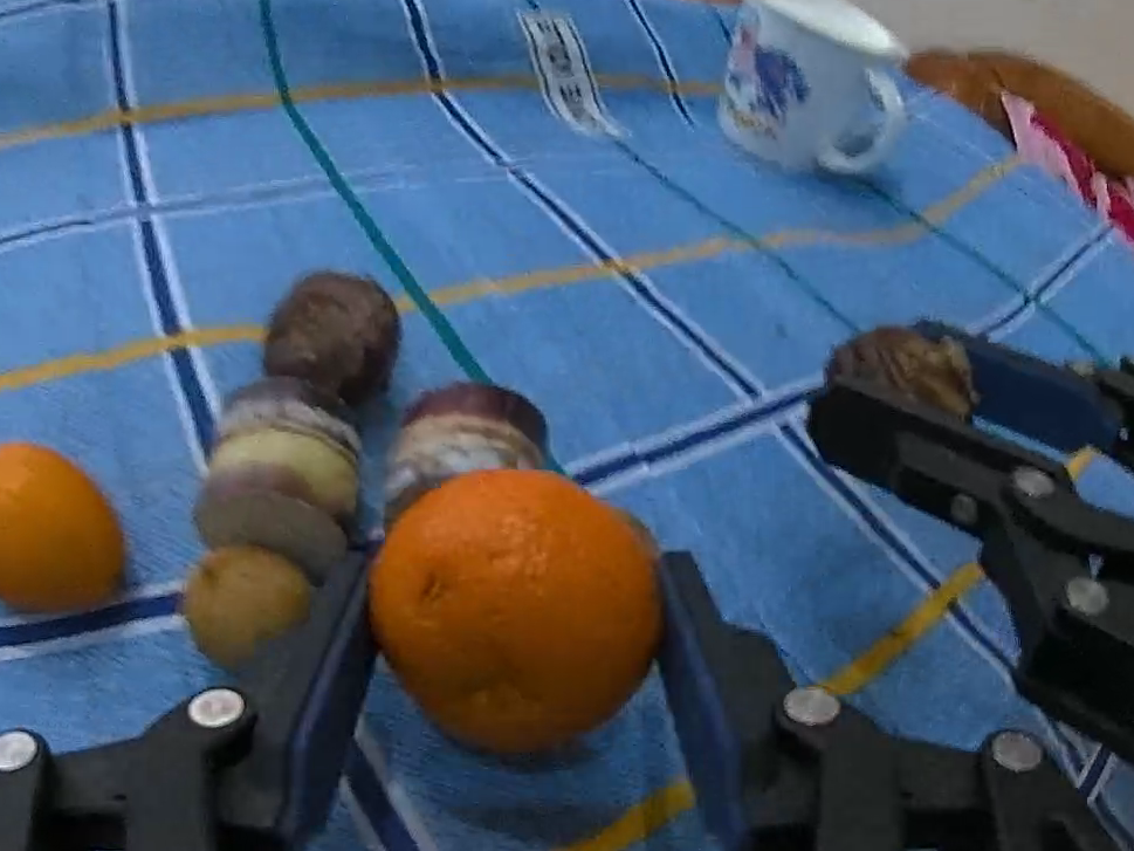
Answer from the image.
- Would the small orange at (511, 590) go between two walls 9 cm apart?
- yes
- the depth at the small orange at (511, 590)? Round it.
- Looks like 4 in.
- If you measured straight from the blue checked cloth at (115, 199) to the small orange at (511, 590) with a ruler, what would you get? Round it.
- Best guess: 9 in.
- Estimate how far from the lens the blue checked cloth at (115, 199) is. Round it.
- The depth is 9 in.
